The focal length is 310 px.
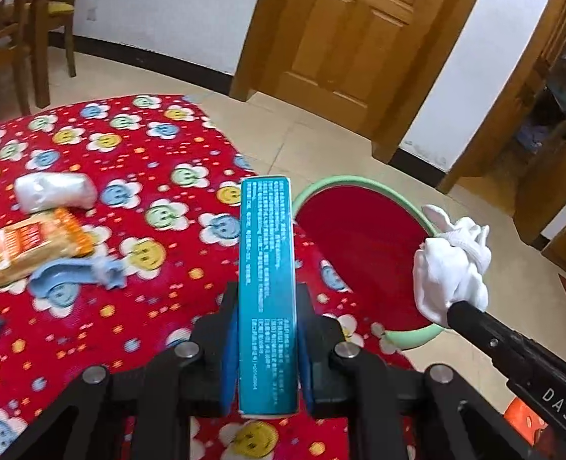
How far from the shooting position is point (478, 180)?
204.9cm

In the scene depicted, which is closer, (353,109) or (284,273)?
(284,273)

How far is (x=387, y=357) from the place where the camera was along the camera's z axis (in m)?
0.222

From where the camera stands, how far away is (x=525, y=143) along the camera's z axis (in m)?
2.653

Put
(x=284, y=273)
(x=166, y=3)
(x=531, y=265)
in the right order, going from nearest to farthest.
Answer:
1. (x=284, y=273)
2. (x=166, y=3)
3. (x=531, y=265)

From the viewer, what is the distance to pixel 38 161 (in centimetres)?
23.7

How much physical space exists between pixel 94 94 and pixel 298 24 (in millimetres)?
1174

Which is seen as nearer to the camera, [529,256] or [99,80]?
[99,80]

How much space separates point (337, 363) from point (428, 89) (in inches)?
63.67

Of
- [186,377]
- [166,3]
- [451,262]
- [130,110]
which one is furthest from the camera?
[166,3]

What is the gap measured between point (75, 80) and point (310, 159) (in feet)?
4.615

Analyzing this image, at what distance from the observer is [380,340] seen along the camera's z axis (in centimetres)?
23.4

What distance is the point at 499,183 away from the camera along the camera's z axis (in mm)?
2207

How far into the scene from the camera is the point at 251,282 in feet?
0.346

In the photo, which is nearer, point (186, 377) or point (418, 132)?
point (186, 377)

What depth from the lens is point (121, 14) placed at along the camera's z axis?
135.1 cm

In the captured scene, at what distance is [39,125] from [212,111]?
51.22 inches

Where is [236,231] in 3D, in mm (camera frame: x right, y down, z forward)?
(-40, 1, 266)

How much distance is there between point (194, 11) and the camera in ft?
4.305

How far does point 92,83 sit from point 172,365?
6.021 feet

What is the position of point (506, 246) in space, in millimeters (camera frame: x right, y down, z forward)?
(1415, 127, 1584)

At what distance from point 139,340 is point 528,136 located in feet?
13.389

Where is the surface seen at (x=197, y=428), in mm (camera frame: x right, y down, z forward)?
(-49, 119, 151)
